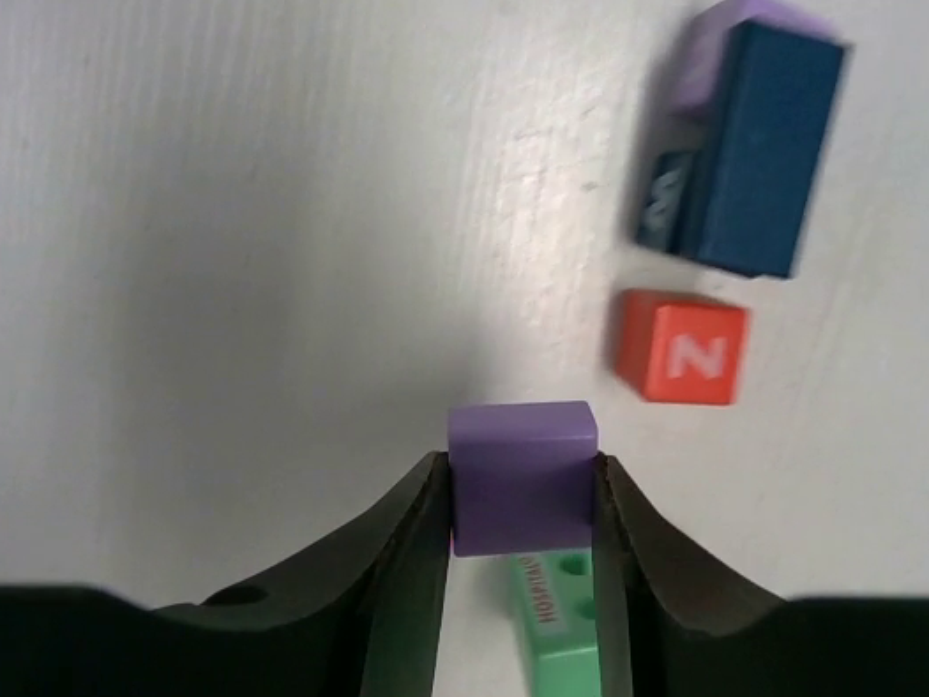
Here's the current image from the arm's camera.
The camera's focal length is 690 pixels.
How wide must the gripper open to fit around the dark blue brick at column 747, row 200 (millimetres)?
30 mm
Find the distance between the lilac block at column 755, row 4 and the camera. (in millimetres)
177 mm
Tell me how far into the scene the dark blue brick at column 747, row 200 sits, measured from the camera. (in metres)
0.176 m
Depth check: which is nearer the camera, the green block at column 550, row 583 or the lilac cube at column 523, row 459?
the lilac cube
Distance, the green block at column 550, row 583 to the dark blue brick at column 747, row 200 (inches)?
5.0 in
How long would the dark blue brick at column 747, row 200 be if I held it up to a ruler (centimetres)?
5.9 cm
